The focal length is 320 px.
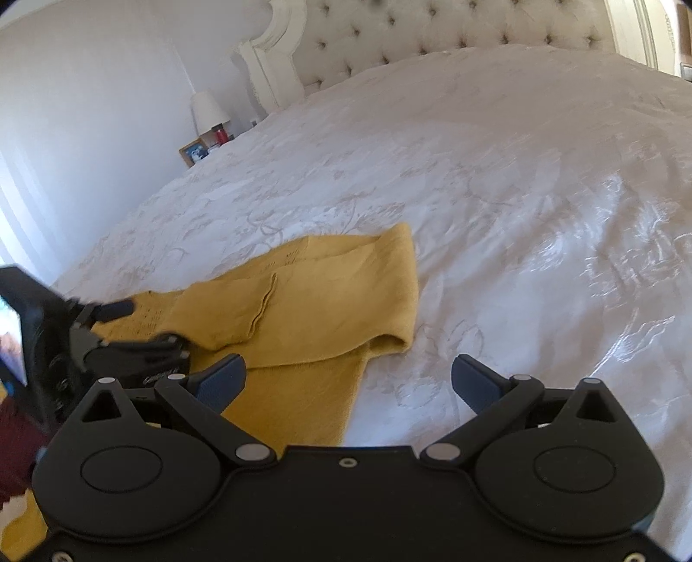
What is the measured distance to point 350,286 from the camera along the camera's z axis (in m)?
0.250

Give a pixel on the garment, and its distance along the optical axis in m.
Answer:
[325,311], 0.236 m

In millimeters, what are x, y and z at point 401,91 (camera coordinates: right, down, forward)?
(132, -507, 738)

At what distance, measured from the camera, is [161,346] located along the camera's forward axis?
20.5 centimetres

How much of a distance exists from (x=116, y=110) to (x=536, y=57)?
1808 millimetres

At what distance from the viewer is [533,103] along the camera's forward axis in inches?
17.62

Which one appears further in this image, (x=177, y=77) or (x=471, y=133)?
(x=177, y=77)

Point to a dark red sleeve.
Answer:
[13,453]

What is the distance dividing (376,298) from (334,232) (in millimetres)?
133

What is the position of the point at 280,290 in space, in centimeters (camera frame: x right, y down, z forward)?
(-6.1, 0.6, 27.3)

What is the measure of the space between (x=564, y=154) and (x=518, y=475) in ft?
1.303

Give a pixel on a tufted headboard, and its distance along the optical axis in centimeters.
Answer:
[432, 39], 85.5 centimeters

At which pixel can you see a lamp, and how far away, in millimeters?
(207,110), 1392 millimeters

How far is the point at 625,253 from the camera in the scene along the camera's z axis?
175mm

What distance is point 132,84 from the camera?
1176mm

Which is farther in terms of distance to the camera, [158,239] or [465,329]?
[158,239]

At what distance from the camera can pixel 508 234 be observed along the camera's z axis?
0.240 m

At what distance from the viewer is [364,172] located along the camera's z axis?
44.8 cm

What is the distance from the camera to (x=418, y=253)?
0.880ft

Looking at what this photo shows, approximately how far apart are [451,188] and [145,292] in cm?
42.4
